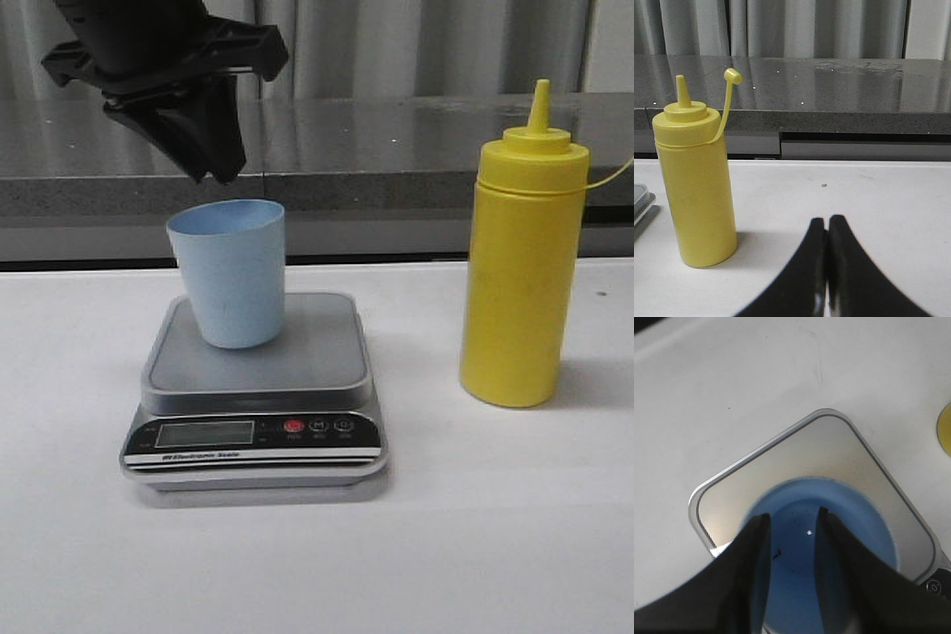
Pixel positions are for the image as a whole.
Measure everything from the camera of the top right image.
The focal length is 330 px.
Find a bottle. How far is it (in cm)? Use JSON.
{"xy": [696, 193], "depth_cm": 32.3}
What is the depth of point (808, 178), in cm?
55.1
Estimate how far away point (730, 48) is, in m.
1.154
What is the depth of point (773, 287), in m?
0.072
